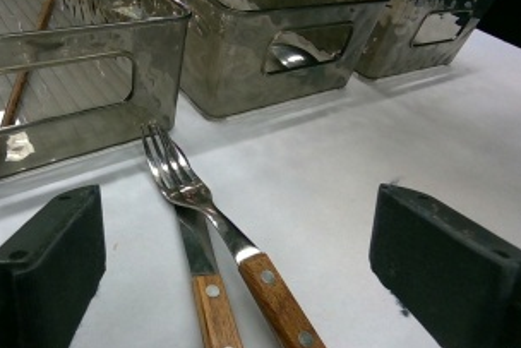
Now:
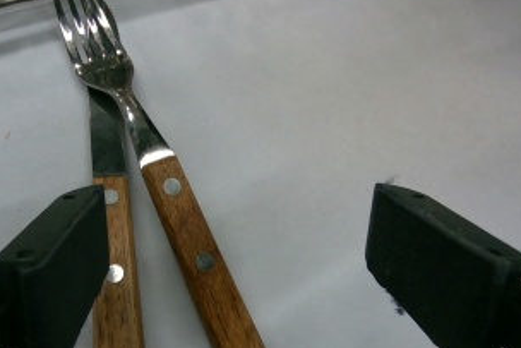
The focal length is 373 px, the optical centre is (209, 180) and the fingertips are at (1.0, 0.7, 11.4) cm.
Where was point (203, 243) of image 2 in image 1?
[301, 322]
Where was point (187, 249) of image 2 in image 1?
[289, 328]
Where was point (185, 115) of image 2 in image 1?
[254, 224]
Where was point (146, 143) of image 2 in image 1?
[237, 243]
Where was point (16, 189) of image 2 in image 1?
[127, 290]
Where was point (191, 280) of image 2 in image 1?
out of view
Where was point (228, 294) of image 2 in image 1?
out of view
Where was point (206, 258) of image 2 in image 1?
[306, 335]
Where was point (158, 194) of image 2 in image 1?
[258, 283]
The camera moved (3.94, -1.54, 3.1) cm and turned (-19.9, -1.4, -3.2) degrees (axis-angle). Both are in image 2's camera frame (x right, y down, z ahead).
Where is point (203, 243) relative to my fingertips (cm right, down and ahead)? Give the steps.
Same point in image 1: (301, 322)
Lens distortion: small
With the camera's turn undone = (301, 322) rotated by (19.9, 1.4, 3.2) degrees = (300, 191)
Disparity in x = 300 - 203 = 97 px
Pixels from centre = 300 - 209 = 91 px
Depth = (focal length × move right - pixels from centre × move ahead) / disparity = (373 × 3.94 - 91 × 3.1) / 97 = (1469.62 - 282.1) / 97 = 1187.52 / 97 = 12.2 cm
Right of the camera = (x - centre x) × depth / focal length = (203 - 209) × 12.2 / 373 = -0.2 cm
Down from the camera = (y - centre y) × depth / focal length = (243 - 180) × 12.2 / 373 = 2.1 cm
From the fingertips = (right, down, depth) - fingertips = (-0.2, 2.1, 12.2) - (1.0, 0.7, 11.4) = (-1.2, 1.4, 0.8) cm
Would the fingertips close on that exact spot? maybe
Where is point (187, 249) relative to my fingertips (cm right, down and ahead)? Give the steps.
Same point in image 1: (289, 328)
Lens distortion: small
With the camera's turn undone = (289, 328) rotated by (19.9, 1.4, 3.2) degrees = (288, 196)
Disparity in x = 288 - 187 = 101 px
Pixels from centre = 288 - 209 = 79 px
Depth = (focal length × move right - pixels from centre × move ahead) / disparity = (373 × 3.94 - 79 × 3.1) / 101 = (1469.62 - 244.9) / 101 = 1224.72 / 101 = 12.1 cm
Right of the camera = (x - centre x) × depth / focal length = (187 - 209) × 12.1 / 373 = -0.7 cm
Down from the camera = (y - centre y) × depth / focal length = (249 - 180) × 12.1 / 373 = 2.2 cm
From the fingertips = (right, down, depth) - fingertips = (-0.7, 2.2, 12.1) - (1.0, 0.7, 11.4) = (-1.7, 1.5, 0.7) cm
Would the fingertips close on that exact spot? maybe
